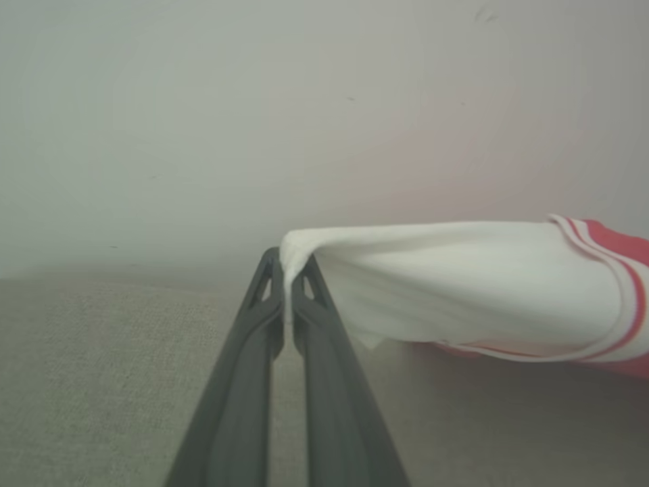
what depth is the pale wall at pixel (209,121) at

Around 0.347m.

